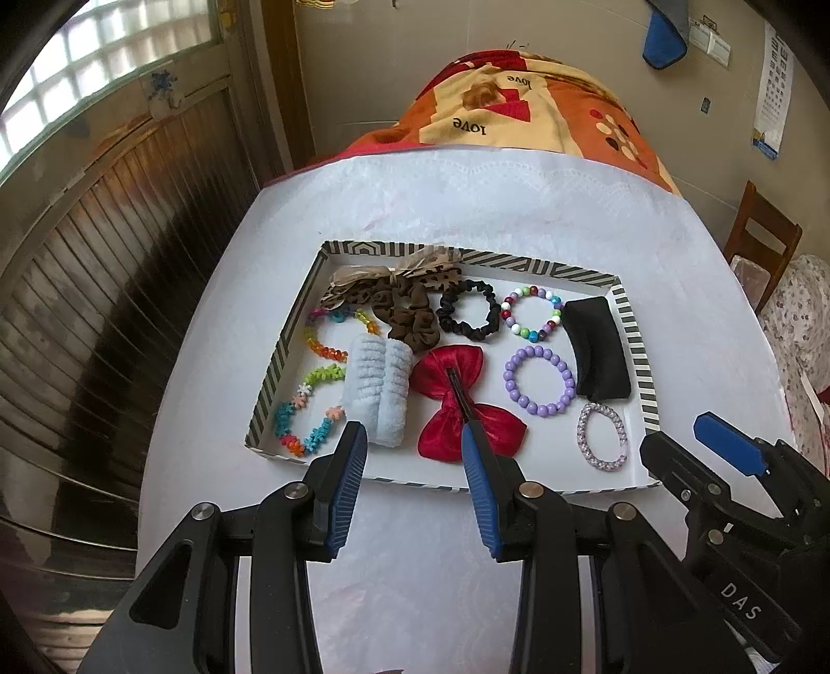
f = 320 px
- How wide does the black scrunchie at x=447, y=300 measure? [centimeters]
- 6.0cm.
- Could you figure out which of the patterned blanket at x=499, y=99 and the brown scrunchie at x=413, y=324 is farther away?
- The patterned blanket.
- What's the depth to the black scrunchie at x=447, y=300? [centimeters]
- 30.4cm.
